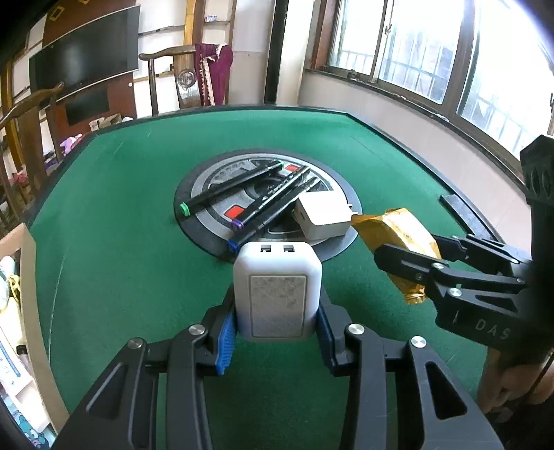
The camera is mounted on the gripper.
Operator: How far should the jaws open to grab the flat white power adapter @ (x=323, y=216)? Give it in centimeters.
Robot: 5.7
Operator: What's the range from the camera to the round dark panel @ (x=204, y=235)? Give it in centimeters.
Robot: 19.4
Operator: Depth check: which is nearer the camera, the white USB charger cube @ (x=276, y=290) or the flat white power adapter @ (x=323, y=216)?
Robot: white USB charger cube
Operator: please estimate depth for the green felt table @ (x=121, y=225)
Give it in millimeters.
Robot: 191
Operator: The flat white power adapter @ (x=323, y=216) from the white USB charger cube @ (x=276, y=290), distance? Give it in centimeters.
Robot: 12.6
